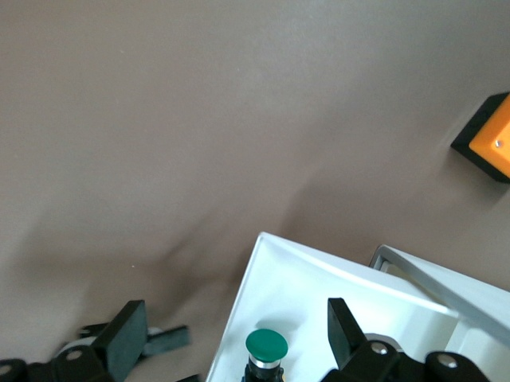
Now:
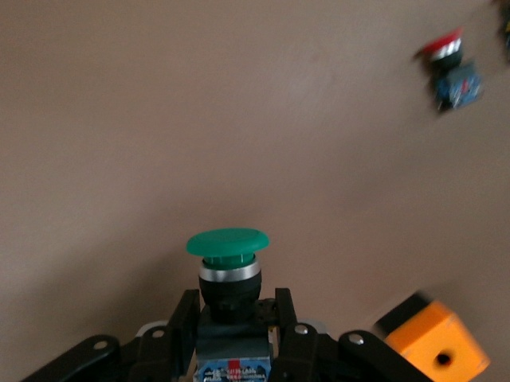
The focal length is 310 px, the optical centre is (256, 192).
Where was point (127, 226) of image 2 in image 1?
[161, 114]
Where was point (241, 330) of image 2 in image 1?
moved
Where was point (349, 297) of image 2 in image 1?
[413, 124]
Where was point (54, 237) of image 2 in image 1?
[96, 147]
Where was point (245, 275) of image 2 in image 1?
moved
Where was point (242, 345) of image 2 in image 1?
moved
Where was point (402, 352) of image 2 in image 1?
[492, 144]
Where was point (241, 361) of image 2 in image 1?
out of view
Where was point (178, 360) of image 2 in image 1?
on the gripper
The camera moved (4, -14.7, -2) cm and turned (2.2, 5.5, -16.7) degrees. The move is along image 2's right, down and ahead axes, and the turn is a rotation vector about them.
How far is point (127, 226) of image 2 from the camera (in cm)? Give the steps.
Match in image 1: (161, 114)
Lens distortion: small
Without the rotation = (161, 114) rotated by (-2.2, -5.5, 16.7) degrees = (155, 95)
Parallax in y = 95 - 226 = -131 px
Pixels from centre = 95 - 192 = -97 px
Depth = (focal length * move down - pixels from centre * move ahead) / parallax = (310 * (-14.7) - (-97) * (-2)) / (-131) = (-4557 - 194) / (-131) = -4751 / (-131) = 36.3 cm
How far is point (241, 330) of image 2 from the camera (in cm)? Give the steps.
Match in image 1: it moved, so can't triangulate
Depth: about 13.5 cm
